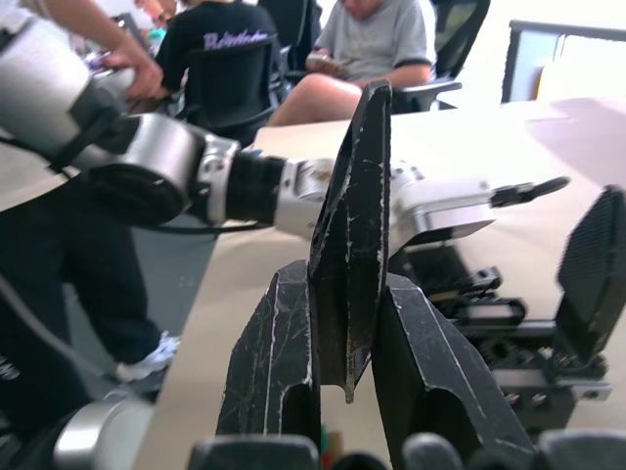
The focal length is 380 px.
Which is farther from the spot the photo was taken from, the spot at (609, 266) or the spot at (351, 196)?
the spot at (609, 266)
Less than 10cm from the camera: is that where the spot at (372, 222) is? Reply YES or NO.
YES
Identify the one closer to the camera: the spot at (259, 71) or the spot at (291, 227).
the spot at (291, 227)
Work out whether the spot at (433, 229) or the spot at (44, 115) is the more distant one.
the spot at (44, 115)
